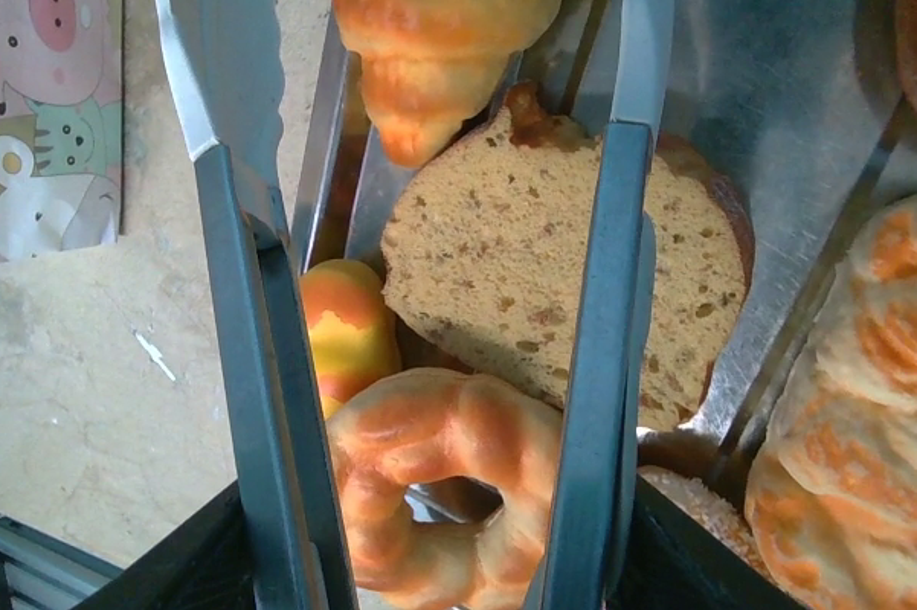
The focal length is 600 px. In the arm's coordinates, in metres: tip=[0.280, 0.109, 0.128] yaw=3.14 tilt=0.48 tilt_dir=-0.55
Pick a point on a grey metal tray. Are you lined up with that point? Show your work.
Grey metal tray: at (772, 86)
Where the gripper would land: (571, 332)
Error right in the image ≈ 0.048 m
Error up in the image ≈ 0.070 m
Image right, in the arm's axes = (cos(yaw), sin(yaw)) = (cos(3.14), sin(3.14)) = (-1.000, 0.002)
Image up, in the arm's axes = (-sin(yaw), cos(yaw)) = (-0.002, -1.000)
Move = error right × image right + error up × image up = 0.048 × (-1.000, 0.002) + 0.070 × (-0.002, -1.000) = (-0.048, -0.070) m
Target = tip + move = (0.280, 0.109) + (-0.048, -0.070) = (0.232, 0.039) m
Length of the move = √((-0.048)² + (-0.070)²) = 0.085 m
Lined up (within 0.02 m)? 0.085 ≥ 0.02, so no
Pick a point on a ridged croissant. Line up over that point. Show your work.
Ridged croissant: at (446, 25)
Where the gripper would land: (571, 332)
Error right in the image ≈ -0.032 m
Error up in the image ≈ 0.087 m
Image right, in the arm's axes = (cos(yaw), sin(yaw)) = (cos(3.14), sin(3.14)) = (-1.000, 0.002)
Image up, in the arm's axes = (-sin(yaw), cos(yaw)) = (-0.002, -1.000)
Move = error right × image right + error up × image up = -0.032 × (-1.000, 0.002) + 0.087 × (-0.002, -1.000) = (0.032, -0.087) m
Target = tip + move = (0.280, 0.109) + (0.032, -0.087) = (0.312, 0.022) m
Length of the move = √(0.032² + (-0.087)²) = 0.093 m
Lined up before the move (within 0.02 m)? 0.093 ≥ 0.02, so no
